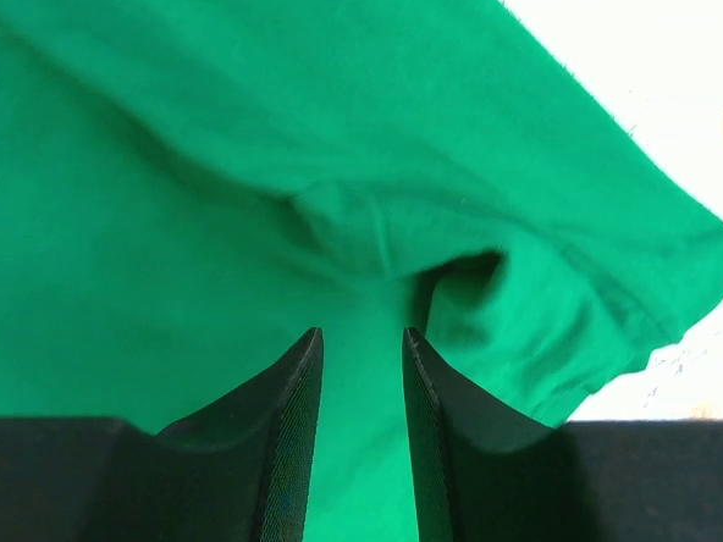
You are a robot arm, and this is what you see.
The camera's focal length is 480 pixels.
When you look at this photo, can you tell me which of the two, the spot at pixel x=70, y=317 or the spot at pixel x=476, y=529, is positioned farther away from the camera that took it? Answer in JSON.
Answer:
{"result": "spot at pixel x=70, y=317"}
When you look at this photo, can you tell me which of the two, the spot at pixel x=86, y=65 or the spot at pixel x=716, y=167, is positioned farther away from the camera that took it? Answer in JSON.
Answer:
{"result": "spot at pixel x=716, y=167"}
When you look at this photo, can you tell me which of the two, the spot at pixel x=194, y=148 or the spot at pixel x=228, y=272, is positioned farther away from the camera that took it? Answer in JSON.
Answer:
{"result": "spot at pixel x=228, y=272"}
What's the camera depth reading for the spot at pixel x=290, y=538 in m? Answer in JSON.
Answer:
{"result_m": 0.087}
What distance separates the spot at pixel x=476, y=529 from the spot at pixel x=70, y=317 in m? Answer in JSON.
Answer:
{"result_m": 0.134}
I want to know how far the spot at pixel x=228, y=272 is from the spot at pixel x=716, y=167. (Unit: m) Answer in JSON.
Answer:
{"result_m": 0.236}
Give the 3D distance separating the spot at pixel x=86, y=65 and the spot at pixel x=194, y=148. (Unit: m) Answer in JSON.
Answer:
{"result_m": 0.032}
